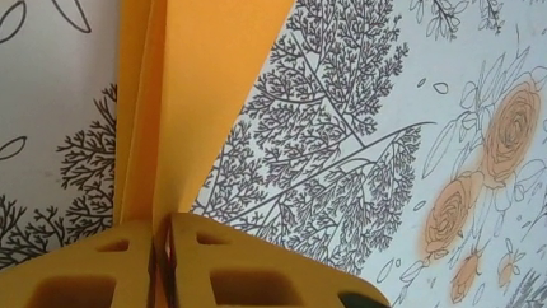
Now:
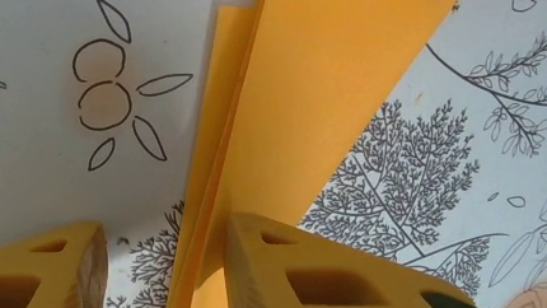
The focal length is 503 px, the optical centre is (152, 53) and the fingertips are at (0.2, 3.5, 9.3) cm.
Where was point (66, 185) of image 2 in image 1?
out of view
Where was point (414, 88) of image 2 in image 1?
out of view
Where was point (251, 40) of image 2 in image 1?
out of view
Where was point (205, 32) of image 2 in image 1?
out of view
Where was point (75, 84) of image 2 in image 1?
out of view
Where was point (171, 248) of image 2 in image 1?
[105, 144]
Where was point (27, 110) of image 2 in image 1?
out of view
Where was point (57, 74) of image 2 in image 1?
out of view
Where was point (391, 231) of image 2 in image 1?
[333, 120]
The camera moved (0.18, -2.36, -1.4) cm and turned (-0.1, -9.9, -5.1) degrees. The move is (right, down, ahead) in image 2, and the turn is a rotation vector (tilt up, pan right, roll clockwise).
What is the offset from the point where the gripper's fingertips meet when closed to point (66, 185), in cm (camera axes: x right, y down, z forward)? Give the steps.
Same point in image 1: out of view, so can't triangulate
Estimated depth ≈ 8.8 cm
Right of the camera = (x - centre x) × depth / focal length = (66 - 152) × 8.8 / 503 = -1.5 cm
Down from the camera = (y - centre y) × depth / focal length = (185 - 53) × 8.8 / 503 = 2.3 cm
From the fingertips = (right, down, depth) - fingertips = (-1.5, 2.3, 8.8) - (0.2, 3.5, 9.3) = (-1.7, -1.2, -0.5) cm
Between the fingers? maybe
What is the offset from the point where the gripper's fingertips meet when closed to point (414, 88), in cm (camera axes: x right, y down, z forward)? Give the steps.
Same point in image 1: out of view, so can't triangulate
Estimated depth ≈ 11.2 cm
Right of the camera = (x - centre x) × depth / focal length = (414 - 152) × 11.2 / 503 = 5.8 cm
Down from the camera = (y - centre y) × depth / focal length = (88 - 53) × 11.2 / 503 = 0.8 cm
From the fingertips = (right, down, depth) - fingertips = (5.8, 0.8, 11.2) - (0.2, 3.5, 9.3) = (5.6, -2.7, 1.9) cm
Between the fingers? no
